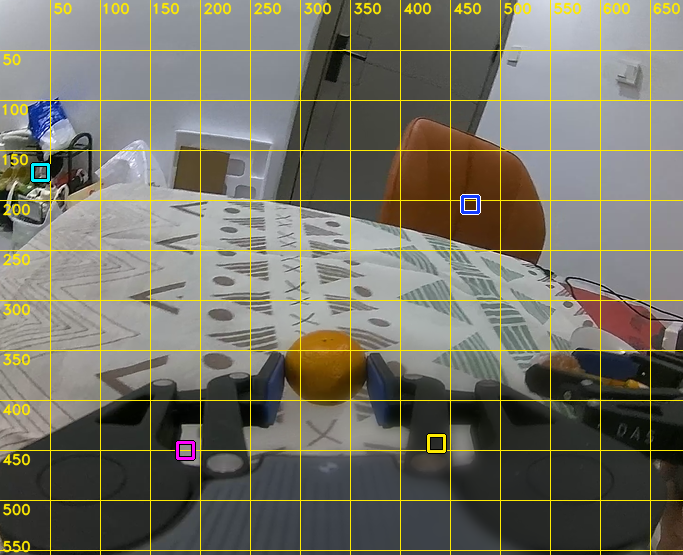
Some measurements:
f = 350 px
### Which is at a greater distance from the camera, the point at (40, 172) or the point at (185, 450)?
The point at (40, 172) is further away.

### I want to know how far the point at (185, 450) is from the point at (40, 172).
Roughly 177.2 centimetres.

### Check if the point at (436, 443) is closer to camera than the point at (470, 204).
Yes

